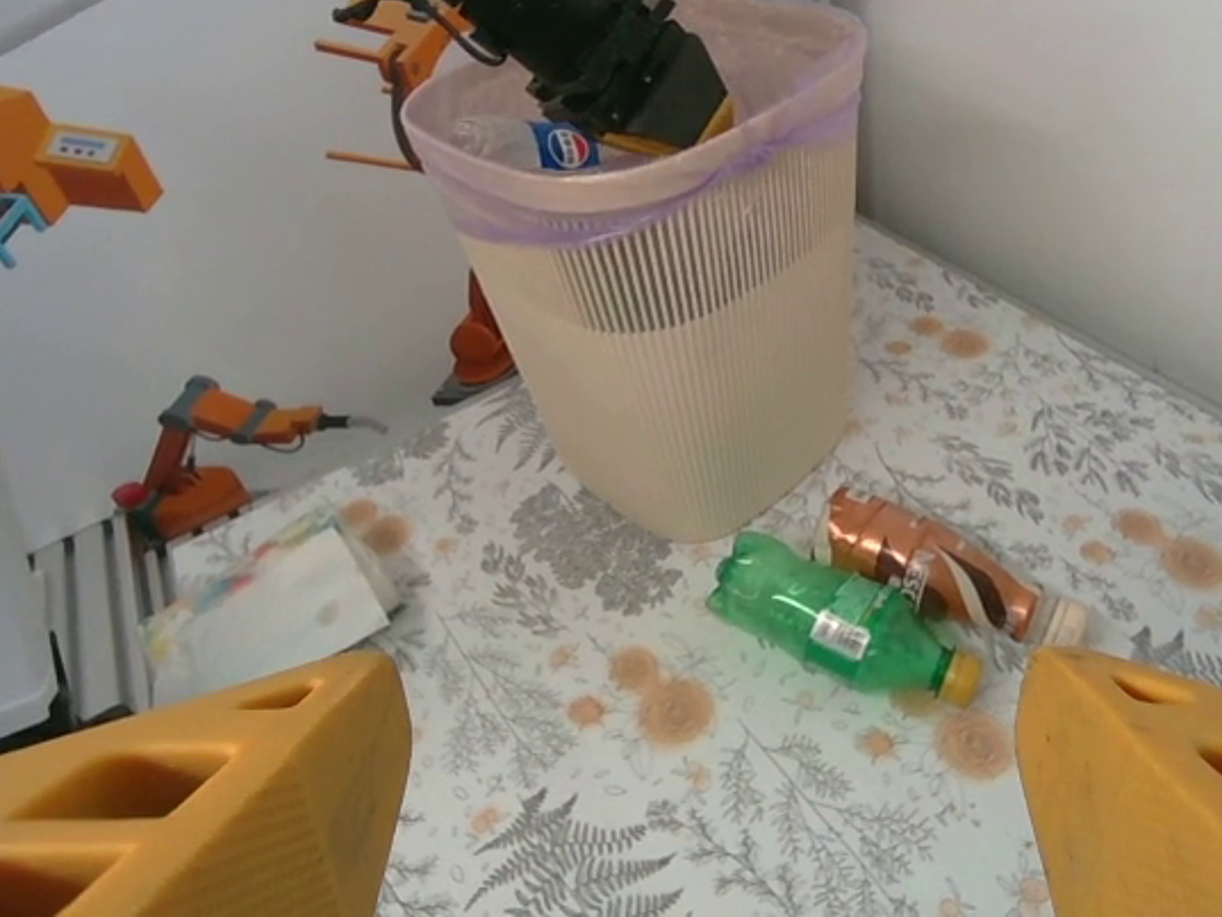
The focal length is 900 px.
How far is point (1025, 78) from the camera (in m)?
0.75
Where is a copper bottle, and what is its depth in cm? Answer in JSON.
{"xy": [874, 540], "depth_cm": 54.7}
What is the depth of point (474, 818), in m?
0.50
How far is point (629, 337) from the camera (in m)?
0.52
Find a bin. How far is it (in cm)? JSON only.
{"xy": [672, 292], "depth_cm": 49.5}
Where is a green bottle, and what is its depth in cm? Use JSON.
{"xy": [845, 622], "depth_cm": 50.4}
